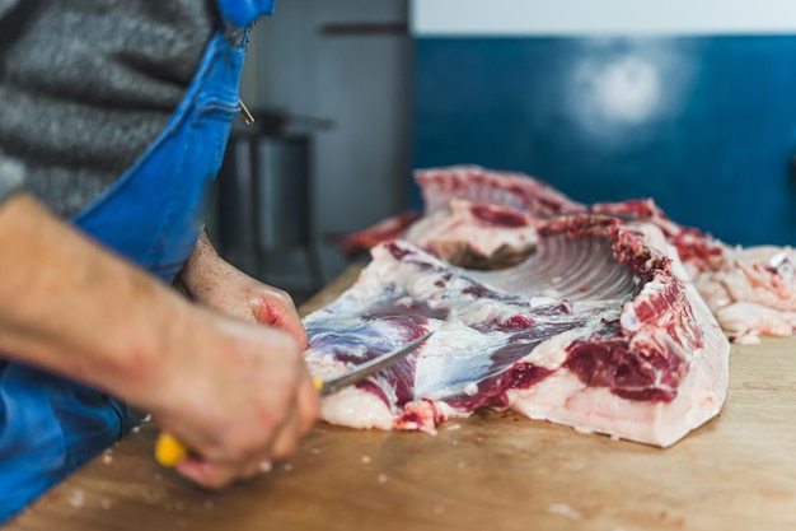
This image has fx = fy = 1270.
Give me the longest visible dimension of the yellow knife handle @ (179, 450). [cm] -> 14.1 cm
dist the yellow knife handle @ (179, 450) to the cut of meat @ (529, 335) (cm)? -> 49.7 cm
